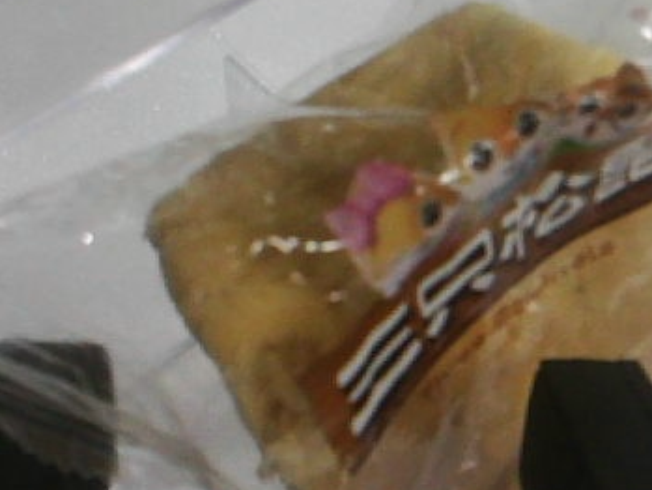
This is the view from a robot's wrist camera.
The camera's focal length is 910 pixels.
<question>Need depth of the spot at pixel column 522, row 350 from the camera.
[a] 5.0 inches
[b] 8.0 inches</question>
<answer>a</answer>
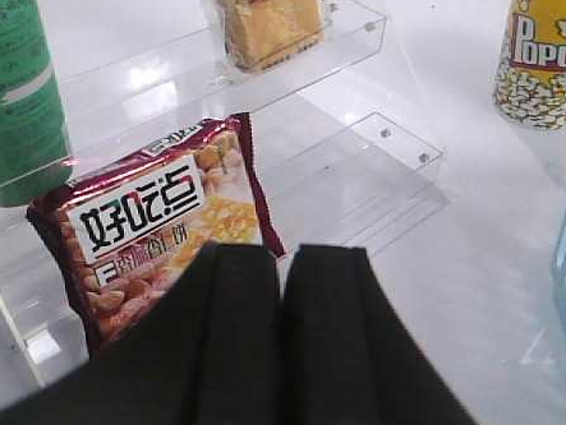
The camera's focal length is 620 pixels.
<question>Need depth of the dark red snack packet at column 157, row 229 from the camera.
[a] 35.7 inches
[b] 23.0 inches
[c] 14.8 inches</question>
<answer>c</answer>
